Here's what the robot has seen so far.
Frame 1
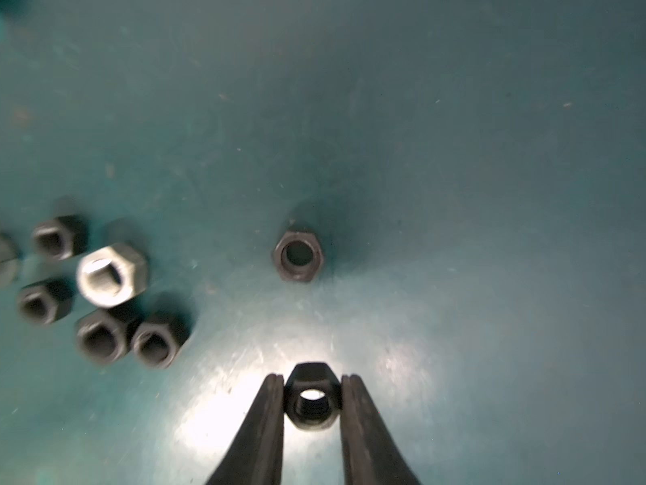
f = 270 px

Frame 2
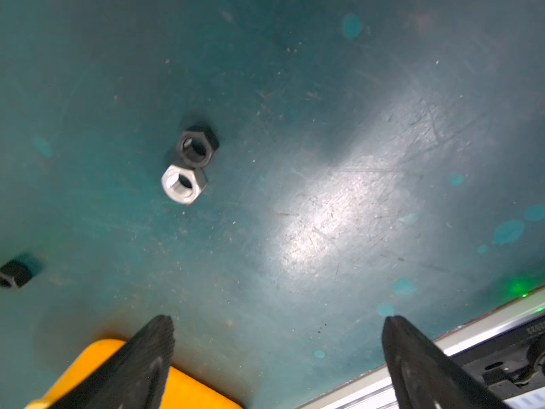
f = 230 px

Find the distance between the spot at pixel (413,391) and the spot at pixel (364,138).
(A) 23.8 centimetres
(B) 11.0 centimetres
(B) 11.0 centimetres
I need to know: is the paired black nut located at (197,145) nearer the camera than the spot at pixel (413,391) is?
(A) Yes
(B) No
(B) No
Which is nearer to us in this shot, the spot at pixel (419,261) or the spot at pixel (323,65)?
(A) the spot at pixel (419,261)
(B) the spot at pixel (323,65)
(B) the spot at pixel (323,65)
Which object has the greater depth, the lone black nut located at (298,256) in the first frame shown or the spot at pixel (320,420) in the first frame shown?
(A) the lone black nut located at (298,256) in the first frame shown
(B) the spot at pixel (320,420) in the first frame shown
(A) the lone black nut located at (298,256) in the first frame shown
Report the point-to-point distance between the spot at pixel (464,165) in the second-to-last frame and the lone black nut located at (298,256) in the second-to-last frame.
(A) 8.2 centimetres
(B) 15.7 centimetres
(A) 8.2 centimetres
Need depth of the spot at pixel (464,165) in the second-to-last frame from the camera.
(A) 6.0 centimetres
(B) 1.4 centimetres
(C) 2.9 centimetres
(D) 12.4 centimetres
(D) 12.4 centimetres
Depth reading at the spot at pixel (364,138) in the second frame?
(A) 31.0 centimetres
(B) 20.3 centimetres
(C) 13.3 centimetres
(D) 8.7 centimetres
(C) 13.3 centimetres
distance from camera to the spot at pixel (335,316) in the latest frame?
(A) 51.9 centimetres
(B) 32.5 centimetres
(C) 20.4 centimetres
(C) 20.4 centimetres
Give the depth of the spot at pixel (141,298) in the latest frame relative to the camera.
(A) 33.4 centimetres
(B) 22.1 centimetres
(B) 22.1 centimetres
